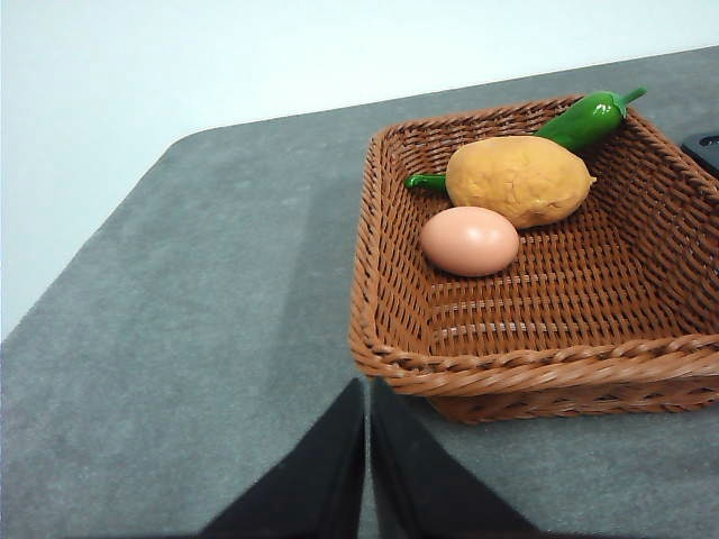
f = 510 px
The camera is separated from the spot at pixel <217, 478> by 9.6 in.
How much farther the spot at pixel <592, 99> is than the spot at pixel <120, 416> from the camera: 3.0 in.
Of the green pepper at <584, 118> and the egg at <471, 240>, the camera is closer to the egg.
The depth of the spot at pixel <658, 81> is 23.4 in.
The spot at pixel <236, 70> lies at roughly 26.7 in from the camera.
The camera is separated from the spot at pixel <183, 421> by 10.9 in.
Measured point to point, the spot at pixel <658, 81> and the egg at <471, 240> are 17.8 in apart.
